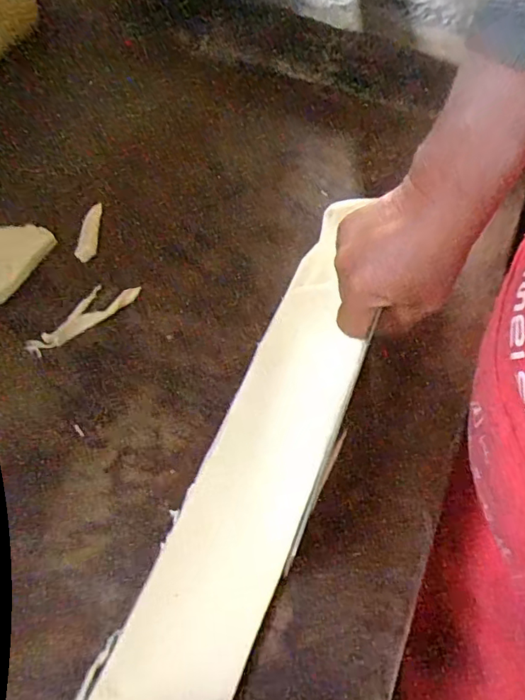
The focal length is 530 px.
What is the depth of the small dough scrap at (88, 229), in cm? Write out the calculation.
Edge pixels: (98, 203), (82, 263)
Real size ≈ 5.5 cm
Size in the image = √((98 − 82)² + (263 − 203)²) = 62 px
Distance from the camera = focal length × real size ÷ size in the image = 530 × 5.5 ÷ 62 = 47.0 cm
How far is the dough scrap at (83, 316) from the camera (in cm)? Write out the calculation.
Edge pixels: (35, 355), (139, 286)
Real size ≈ 10.0 cm
Size in the image = √((139 − 35)² + (355 − 286)²) = 125 px
Distance from the camera = focal length × real size ÷ size in the image = 530 × 10.0 ÷ 125 = 42.4 cm
